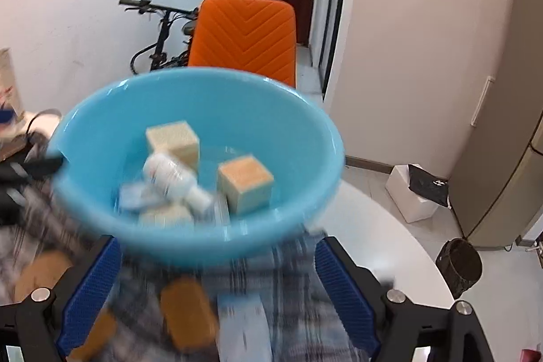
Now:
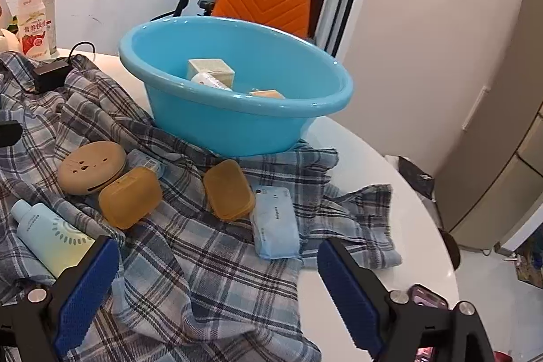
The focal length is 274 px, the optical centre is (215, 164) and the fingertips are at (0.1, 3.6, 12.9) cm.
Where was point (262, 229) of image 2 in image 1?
out of view
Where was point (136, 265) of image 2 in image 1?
out of view
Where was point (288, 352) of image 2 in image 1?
out of view
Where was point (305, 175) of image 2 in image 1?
[285, 277]
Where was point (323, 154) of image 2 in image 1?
[309, 243]
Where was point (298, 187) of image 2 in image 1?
[277, 291]
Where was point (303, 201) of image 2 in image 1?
[284, 308]
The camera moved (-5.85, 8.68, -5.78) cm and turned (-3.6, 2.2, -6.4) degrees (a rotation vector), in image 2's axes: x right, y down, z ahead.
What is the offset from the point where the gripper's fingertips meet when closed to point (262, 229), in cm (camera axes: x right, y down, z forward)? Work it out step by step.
Same point in image 1: out of view, so can't triangulate
Depth ≈ 24.5 cm
Right of the camera ≈ 4.3 cm
Down from the camera ≈ 6.0 cm
Offset = (right, down, depth) - fingertips = (4.3, 6.0, 24.5) - (0.1, 3.6, 12.9) = (4.2, 2.4, 11.6) cm
Is that point where the fingertips would close? no
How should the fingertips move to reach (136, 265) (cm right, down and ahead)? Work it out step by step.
Same point in image 1: out of view, so can't triangulate
Depth ≈ 21.3 cm
Right of the camera ≈ -6.7 cm
Down from the camera ≈ 8.5 cm
Offset = (right, down, depth) - fingertips = (-6.7, 8.5, 21.3) - (0.1, 3.6, 12.9) = (-6.8, 4.9, 8.4) cm
Is that point where the fingertips would close? no
